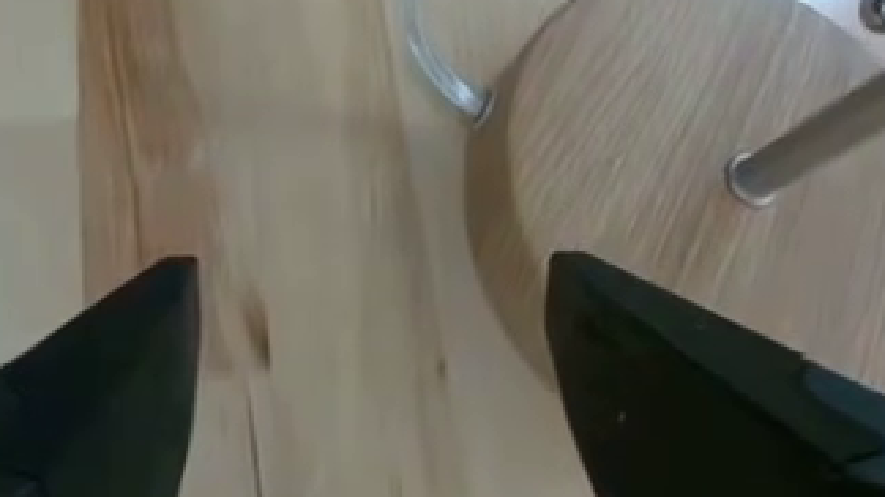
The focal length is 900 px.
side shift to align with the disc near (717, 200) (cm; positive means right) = 10
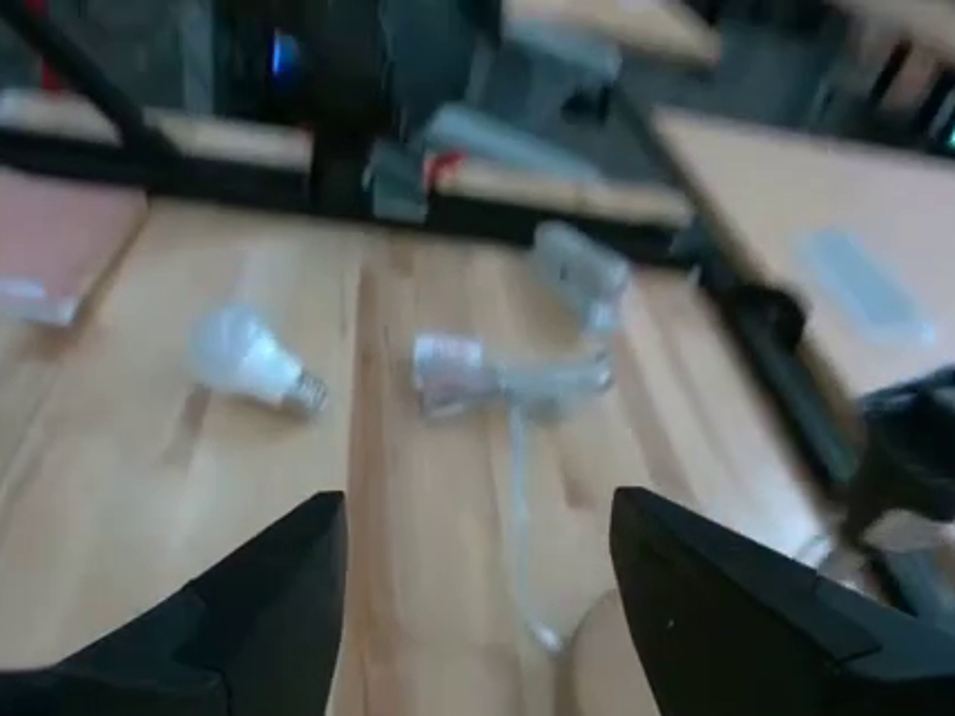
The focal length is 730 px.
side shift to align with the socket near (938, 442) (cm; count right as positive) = 14
